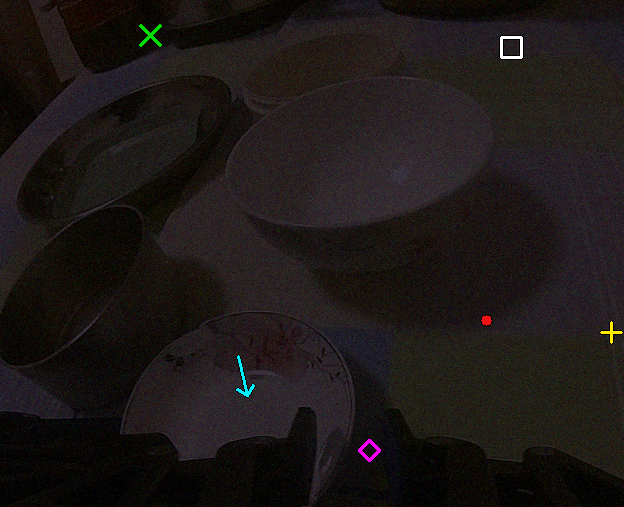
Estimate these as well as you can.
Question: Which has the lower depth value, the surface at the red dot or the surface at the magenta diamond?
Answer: The surface at the magenta diamond.

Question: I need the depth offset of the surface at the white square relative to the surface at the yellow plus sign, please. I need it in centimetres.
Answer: 21.1 centimeters.

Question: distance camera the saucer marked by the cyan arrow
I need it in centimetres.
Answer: 20.2 centimeters.

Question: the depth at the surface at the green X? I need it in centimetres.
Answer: 65.9 centimeters.

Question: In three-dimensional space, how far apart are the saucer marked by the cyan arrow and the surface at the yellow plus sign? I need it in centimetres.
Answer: 16.7 centimeters.

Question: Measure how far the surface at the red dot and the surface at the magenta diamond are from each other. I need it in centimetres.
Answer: 7.9 centimeters.

